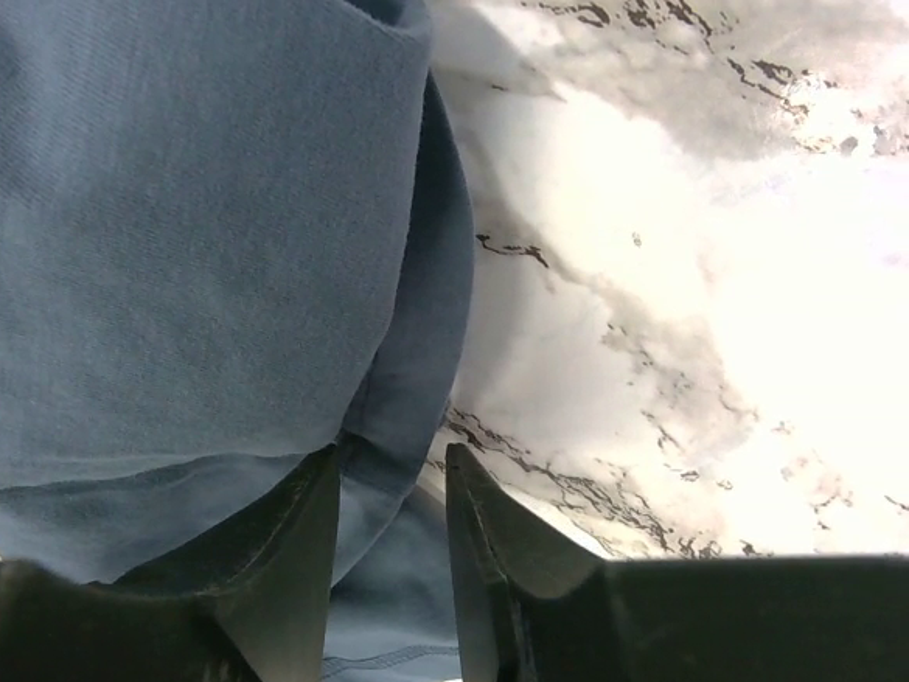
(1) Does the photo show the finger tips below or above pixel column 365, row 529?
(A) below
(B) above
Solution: (B)
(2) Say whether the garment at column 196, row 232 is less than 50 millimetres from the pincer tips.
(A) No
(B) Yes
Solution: (A)
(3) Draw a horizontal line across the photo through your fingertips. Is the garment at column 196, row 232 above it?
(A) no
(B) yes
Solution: (B)
